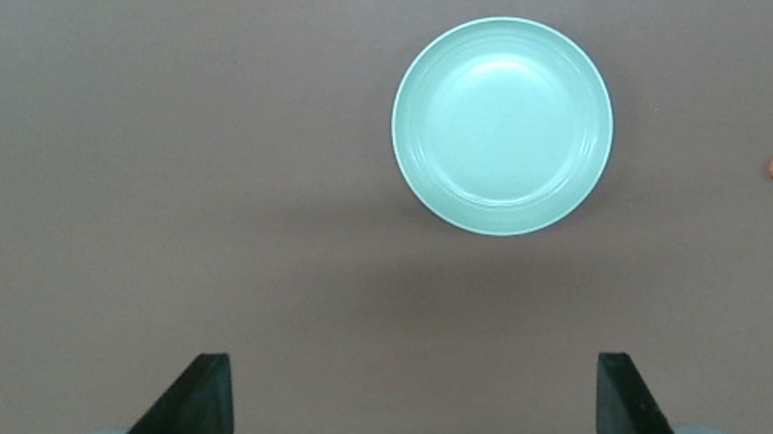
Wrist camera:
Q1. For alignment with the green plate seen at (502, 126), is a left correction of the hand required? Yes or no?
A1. No

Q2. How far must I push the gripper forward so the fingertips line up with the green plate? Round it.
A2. 41 centimetres

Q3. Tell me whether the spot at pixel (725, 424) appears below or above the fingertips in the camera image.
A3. Below

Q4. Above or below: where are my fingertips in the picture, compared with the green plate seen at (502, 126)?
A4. Below

